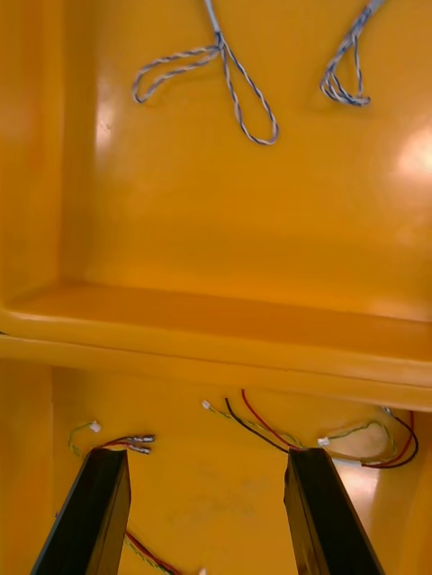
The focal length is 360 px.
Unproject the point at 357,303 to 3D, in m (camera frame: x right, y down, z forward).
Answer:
(0.105, 0.011, 0.249)

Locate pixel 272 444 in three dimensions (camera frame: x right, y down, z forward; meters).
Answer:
(0.050, 0.123, 0.276)

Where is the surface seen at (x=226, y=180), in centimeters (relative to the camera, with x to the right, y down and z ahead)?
(1.2, -7.1, 23.5)

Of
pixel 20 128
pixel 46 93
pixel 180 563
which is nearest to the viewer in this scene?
pixel 20 128

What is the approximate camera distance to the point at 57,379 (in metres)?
0.28

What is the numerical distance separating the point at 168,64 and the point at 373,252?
0.18m

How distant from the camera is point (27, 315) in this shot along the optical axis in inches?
7.76

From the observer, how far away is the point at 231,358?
7.69 inches

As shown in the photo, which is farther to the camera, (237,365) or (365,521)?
(365,521)

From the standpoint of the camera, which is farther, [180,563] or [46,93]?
[180,563]

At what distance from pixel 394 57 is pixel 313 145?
2.65 inches

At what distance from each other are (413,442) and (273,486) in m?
0.11

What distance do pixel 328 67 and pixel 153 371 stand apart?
208mm

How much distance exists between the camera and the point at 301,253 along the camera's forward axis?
0.24 m

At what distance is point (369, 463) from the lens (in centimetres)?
27.5

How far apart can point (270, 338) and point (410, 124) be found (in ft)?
0.53

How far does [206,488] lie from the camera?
29.0cm

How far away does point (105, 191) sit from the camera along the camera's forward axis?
24.2cm

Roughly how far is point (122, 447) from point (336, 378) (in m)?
0.18

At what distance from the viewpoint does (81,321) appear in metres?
0.20

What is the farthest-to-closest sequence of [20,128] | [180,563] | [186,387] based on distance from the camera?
[180,563] → [186,387] → [20,128]

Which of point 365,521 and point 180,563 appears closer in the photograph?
point 365,521

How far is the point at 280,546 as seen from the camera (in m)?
0.30
